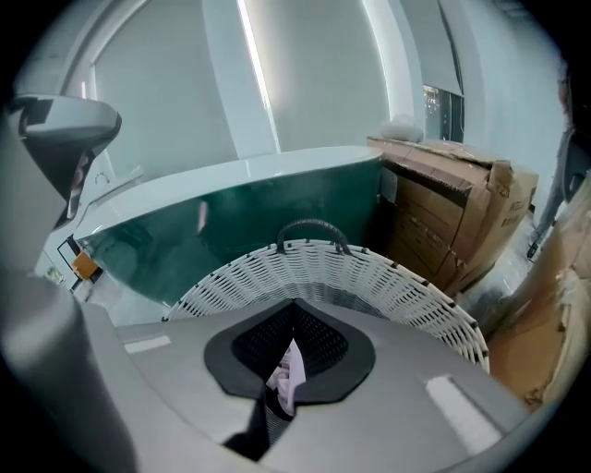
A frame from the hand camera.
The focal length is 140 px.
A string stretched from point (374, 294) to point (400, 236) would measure 25.8 cm.
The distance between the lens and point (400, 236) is 36.6 cm.
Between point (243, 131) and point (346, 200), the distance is 69.8 cm.
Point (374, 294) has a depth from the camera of 20.5 cm.
